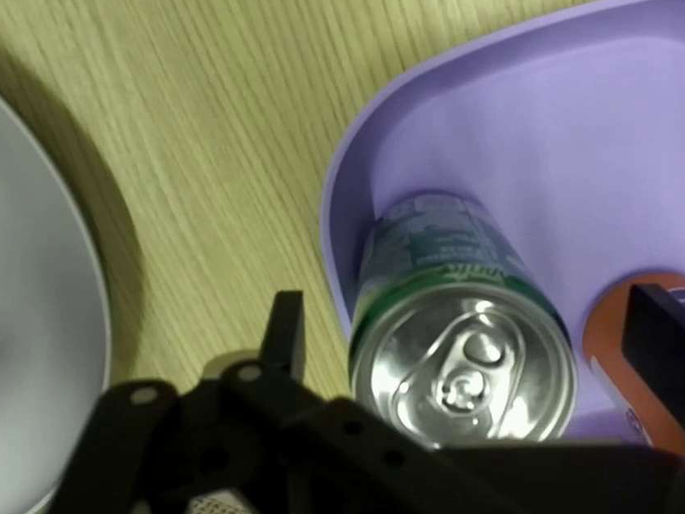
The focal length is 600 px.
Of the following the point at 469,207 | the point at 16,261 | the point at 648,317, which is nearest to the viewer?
the point at 648,317

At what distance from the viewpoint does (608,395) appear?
0.26 m

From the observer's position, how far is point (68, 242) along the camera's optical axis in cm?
24.4

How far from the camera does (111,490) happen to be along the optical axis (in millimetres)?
87

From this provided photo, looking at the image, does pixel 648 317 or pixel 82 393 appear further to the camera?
pixel 82 393

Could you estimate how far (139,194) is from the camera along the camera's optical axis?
24.3 cm

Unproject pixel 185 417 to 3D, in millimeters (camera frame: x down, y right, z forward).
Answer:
(30, -29, 112)

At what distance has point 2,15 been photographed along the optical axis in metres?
0.22

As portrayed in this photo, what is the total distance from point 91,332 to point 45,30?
12.1 centimetres

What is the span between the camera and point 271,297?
0.835ft

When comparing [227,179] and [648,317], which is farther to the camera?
[227,179]

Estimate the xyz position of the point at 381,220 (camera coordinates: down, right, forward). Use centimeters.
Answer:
(-1.4, 1.5, 22.8)

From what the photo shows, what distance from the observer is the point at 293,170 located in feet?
0.78

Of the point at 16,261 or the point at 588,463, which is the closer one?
the point at 588,463

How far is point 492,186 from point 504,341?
0.347ft

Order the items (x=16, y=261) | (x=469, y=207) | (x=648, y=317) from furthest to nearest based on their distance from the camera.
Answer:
(x=16, y=261), (x=469, y=207), (x=648, y=317)

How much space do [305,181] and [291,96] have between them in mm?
33

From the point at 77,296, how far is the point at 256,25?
0.13 meters

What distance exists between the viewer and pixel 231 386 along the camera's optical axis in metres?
0.11

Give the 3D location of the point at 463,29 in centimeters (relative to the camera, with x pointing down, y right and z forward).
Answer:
(-8.4, 4.4, 21.9)

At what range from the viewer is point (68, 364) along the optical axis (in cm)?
26.1

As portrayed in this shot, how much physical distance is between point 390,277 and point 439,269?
1.5cm

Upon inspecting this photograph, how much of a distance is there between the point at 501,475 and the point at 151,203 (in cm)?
19.3
